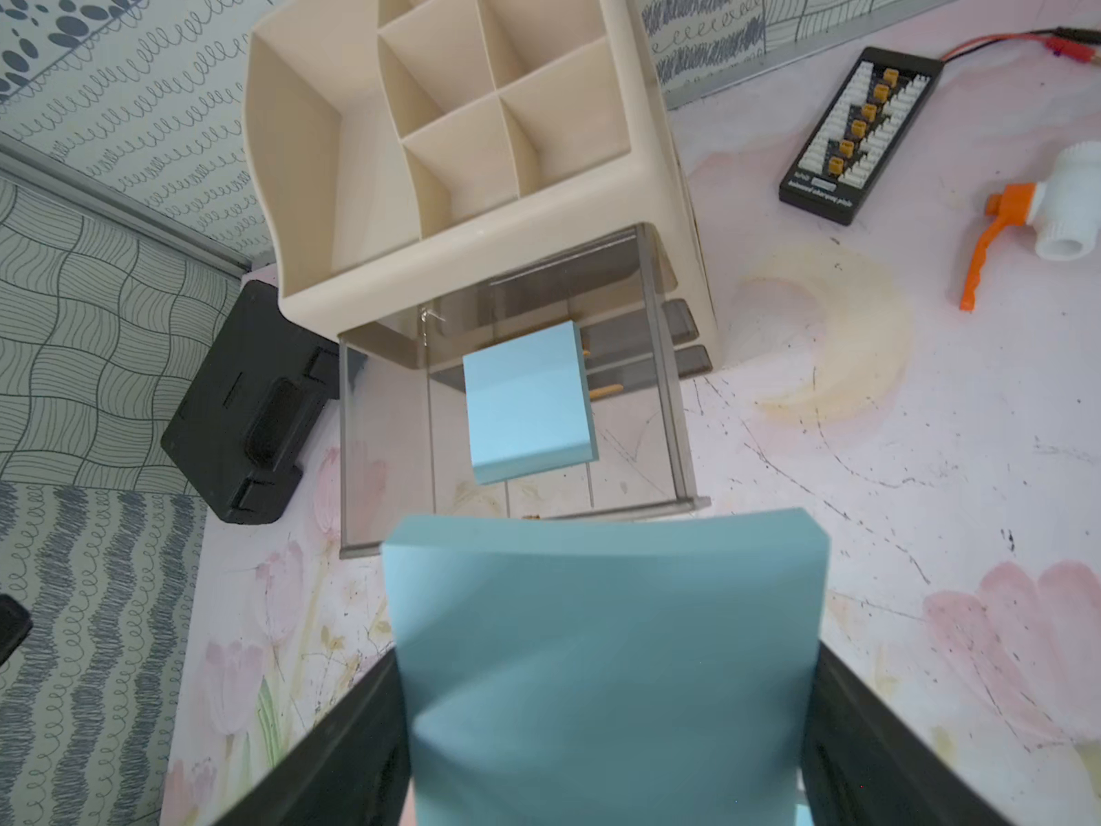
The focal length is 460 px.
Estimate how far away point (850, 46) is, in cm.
43.9
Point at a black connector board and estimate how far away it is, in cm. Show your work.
Position in the image: (842, 159)
Edges: (827, 109), (894, 151)
Size in pixels = sqrt((894 - 827)^2 + (151 - 109)^2) = 79 px
Physical size: about 6.9 cm
Depth = focal length * physical size / size in pixels = 460 * 6.9 / 79 = 40.2 cm
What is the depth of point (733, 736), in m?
0.080
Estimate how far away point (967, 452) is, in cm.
33.3
